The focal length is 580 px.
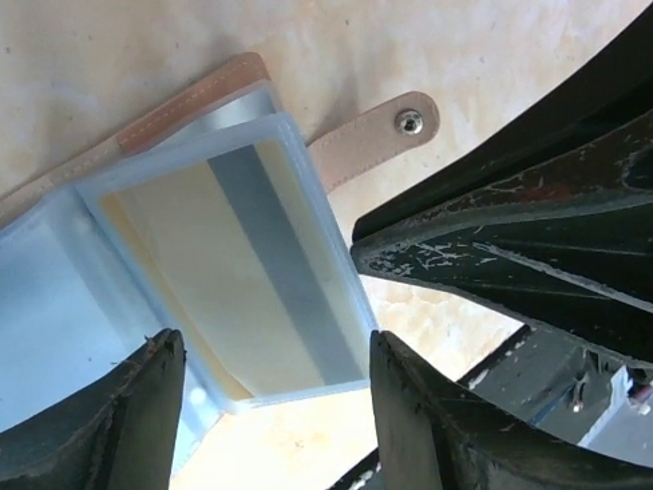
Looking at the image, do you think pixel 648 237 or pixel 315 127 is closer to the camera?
pixel 648 237

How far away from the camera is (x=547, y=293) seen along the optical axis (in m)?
0.152

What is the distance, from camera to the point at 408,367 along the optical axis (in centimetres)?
11.7

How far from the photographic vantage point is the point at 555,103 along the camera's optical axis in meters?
0.125

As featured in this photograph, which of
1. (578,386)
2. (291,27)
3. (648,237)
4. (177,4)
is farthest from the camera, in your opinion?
(578,386)

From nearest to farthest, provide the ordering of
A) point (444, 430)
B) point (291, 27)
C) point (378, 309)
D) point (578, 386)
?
point (444, 430) < point (291, 27) < point (378, 309) < point (578, 386)

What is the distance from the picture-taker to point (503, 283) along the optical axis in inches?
6.01

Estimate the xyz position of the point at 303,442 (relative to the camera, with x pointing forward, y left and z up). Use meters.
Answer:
(0.239, 0.010, -0.083)

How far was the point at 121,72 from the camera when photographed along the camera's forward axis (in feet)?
0.542

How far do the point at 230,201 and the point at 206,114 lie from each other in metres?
0.046

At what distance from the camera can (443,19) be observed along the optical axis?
10.29 inches

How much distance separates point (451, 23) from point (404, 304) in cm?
12.7

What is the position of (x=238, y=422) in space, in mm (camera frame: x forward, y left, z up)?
(214, 33, -67)

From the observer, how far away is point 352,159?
0.228 meters

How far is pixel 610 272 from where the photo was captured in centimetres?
13.2

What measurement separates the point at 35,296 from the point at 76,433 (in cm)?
8.6

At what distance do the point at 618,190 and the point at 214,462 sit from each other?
165 millimetres

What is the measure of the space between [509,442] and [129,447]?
58 millimetres

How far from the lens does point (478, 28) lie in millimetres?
280

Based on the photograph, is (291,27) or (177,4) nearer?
(177,4)

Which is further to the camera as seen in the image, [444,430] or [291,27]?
[291,27]

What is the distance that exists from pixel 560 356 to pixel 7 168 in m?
0.351

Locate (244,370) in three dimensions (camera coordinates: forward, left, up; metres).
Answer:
(0.183, 0.027, -0.040)
